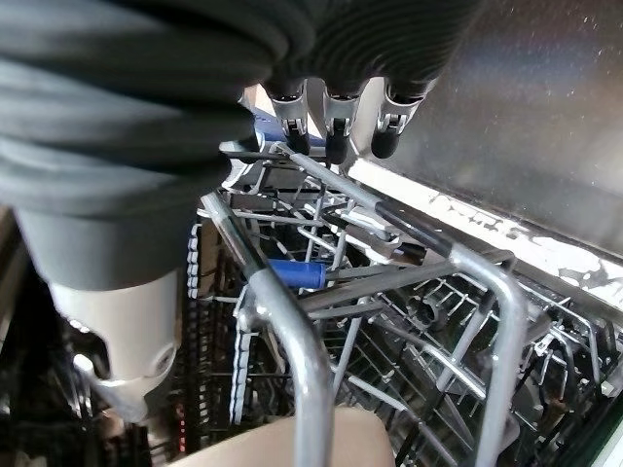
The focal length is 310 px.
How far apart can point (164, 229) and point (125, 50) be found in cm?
3.3

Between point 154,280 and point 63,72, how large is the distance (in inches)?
1.71

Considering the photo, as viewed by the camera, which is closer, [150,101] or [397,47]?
[150,101]

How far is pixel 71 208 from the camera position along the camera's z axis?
2.11 inches

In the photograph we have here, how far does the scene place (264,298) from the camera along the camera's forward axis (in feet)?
0.287

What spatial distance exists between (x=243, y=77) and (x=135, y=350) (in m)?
0.072

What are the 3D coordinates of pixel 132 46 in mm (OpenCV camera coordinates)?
(-22, -27, 42)

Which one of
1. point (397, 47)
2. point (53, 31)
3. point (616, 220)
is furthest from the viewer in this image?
point (616, 220)

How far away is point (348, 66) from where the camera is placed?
78 mm

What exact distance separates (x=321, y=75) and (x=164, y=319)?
77mm

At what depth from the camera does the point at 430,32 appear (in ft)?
0.221

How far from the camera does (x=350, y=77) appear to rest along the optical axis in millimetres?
83

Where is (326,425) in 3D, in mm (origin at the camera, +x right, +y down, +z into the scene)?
(7, 43, 75)

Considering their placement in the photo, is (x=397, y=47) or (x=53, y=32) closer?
(x=53, y=32)

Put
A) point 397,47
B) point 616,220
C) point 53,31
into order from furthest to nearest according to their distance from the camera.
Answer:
point 616,220 → point 397,47 → point 53,31

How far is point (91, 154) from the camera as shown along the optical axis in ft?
0.166

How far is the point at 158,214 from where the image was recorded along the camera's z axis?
0.202 ft

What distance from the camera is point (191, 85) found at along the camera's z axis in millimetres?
51

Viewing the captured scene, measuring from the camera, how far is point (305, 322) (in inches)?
3.14

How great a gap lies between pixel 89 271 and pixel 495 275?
0.404 feet

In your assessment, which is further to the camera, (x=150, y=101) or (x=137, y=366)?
(x=137, y=366)

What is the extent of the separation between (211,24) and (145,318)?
65 millimetres

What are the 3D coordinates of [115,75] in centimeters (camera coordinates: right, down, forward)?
(-2.6, -2.5, 4.5)
